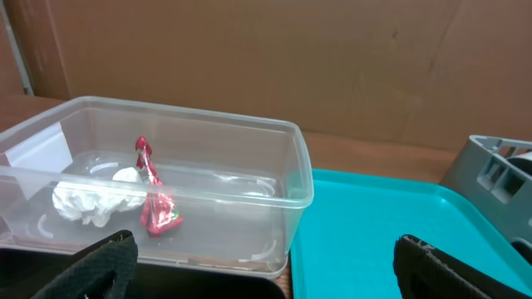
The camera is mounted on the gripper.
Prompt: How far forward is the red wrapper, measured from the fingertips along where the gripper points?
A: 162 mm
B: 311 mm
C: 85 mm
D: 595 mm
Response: A

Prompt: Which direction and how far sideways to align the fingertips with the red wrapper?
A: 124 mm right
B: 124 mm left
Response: B

